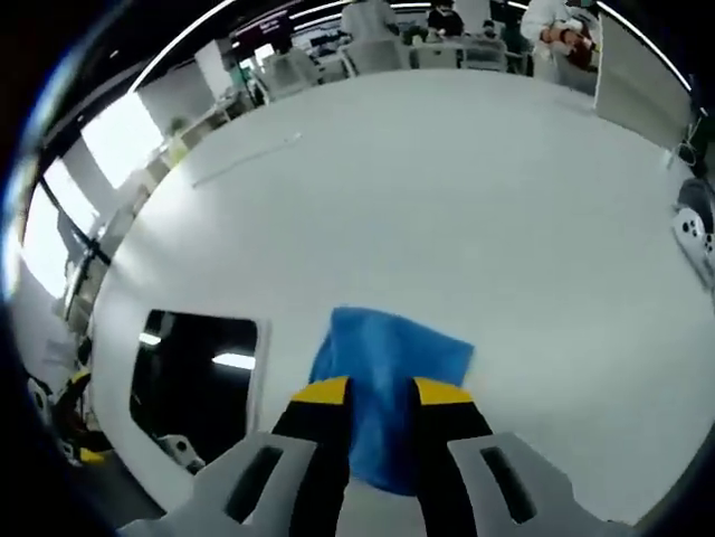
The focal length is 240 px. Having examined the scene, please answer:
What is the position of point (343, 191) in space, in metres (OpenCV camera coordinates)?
(-0.029, -0.089, 0.243)

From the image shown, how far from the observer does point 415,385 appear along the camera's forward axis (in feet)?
0.327

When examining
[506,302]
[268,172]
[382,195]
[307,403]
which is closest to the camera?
[307,403]

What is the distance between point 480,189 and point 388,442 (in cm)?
22.6

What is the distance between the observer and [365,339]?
12.9 centimetres

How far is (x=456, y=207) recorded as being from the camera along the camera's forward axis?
0.657 feet

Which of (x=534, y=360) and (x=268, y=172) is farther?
(x=268, y=172)

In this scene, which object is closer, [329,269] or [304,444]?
[304,444]

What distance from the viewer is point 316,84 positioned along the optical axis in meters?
1.539

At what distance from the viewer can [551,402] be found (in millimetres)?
101

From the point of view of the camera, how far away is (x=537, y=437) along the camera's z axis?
0.091 metres

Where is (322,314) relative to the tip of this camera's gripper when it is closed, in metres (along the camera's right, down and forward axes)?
(-0.047, -0.025, 0.042)

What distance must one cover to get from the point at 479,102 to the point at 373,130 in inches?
10.00

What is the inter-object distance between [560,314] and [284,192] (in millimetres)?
313

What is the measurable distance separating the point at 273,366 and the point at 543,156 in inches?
15.31

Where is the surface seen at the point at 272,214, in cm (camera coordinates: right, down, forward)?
(-11.4, -6.9, 25.1)

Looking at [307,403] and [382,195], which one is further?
[382,195]

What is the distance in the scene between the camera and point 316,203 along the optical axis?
0.796ft

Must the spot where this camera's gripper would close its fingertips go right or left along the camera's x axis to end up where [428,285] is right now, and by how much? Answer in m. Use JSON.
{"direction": "right", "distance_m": 0.030}

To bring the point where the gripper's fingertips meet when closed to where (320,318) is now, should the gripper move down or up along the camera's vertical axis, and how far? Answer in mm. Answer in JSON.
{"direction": "up", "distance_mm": 23}

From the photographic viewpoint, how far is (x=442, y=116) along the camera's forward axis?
1.040 ft

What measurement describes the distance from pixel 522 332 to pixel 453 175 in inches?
6.87

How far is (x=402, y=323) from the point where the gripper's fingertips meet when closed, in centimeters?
2.8

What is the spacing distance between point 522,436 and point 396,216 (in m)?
0.201

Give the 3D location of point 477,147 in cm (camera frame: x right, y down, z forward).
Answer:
(13.9, -16.4, 25.1)

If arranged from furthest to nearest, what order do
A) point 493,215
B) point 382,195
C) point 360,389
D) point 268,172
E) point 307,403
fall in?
point 268,172
point 382,195
point 493,215
point 360,389
point 307,403

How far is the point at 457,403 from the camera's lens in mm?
80
